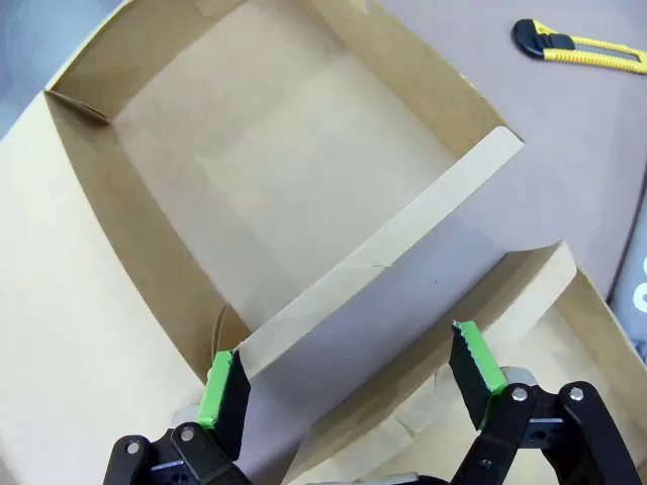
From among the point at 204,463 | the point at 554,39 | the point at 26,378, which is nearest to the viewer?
the point at 204,463

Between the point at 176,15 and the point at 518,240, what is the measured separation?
11.84 inches

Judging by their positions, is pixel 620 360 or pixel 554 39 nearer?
pixel 620 360

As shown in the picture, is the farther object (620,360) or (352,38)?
(352,38)

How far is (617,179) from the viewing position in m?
0.218

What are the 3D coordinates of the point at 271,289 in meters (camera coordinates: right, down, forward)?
(-0.035, 0.028, 0.242)

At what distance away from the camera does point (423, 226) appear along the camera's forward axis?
0.482ft

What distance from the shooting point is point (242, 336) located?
22.7 centimetres

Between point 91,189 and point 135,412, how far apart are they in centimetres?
12.6

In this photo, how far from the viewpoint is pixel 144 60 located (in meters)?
0.243

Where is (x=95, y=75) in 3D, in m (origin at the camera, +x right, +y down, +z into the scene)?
(-0.173, -0.131, 0.219)

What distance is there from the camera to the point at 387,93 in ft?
0.785

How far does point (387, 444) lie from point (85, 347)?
15.7 cm

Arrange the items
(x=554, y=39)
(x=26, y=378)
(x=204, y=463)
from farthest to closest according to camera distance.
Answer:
(x=554, y=39) > (x=26, y=378) > (x=204, y=463)

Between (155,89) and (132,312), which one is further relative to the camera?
(155,89)

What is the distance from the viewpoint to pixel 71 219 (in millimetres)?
171

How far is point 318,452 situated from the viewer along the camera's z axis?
159mm

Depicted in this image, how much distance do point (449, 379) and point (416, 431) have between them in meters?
0.026

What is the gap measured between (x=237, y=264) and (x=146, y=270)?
0.073 metres

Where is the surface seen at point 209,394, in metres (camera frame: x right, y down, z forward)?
(-0.035, 0.046, 0.104)

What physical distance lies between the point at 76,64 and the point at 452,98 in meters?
0.253

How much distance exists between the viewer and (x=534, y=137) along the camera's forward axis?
22.9cm

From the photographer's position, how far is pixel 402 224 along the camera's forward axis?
146 millimetres
